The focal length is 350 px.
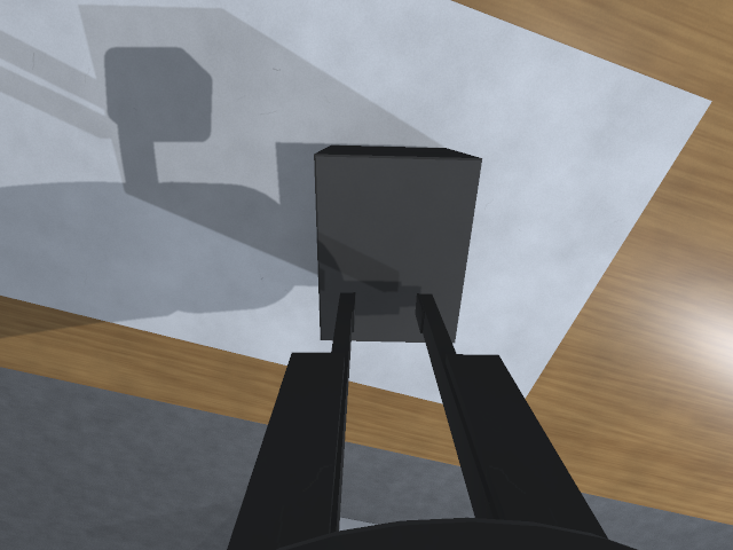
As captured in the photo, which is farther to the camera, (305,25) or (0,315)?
(0,315)

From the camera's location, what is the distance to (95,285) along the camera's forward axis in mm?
229

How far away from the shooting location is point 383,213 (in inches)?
5.50

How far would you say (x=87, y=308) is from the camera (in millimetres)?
236

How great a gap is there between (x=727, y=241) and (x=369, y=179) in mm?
240

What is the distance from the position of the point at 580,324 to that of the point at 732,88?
15.2 cm

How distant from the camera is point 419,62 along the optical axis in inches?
6.99

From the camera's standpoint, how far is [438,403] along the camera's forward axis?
27.0 cm

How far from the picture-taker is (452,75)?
0.18 metres

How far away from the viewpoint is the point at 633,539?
1417 mm

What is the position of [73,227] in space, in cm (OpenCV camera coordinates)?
(-18.0, -2.9, 21.3)

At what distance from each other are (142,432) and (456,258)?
143.6cm

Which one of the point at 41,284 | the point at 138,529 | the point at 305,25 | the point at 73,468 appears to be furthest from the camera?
the point at 138,529

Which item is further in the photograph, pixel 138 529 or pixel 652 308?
pixel 138 529

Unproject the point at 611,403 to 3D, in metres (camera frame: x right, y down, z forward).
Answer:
(0.190, 0.100, 0.269)

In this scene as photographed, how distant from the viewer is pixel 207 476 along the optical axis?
1.28m

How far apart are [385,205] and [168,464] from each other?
4.969ft
